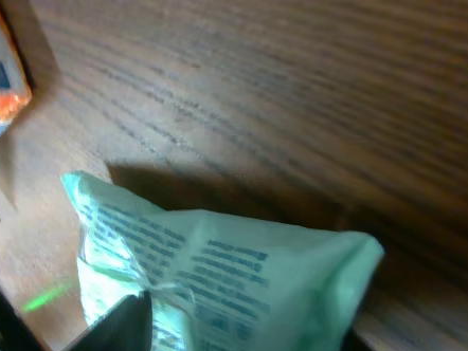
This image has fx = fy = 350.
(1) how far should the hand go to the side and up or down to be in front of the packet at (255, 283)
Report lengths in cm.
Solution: right 0.8; up 2.2
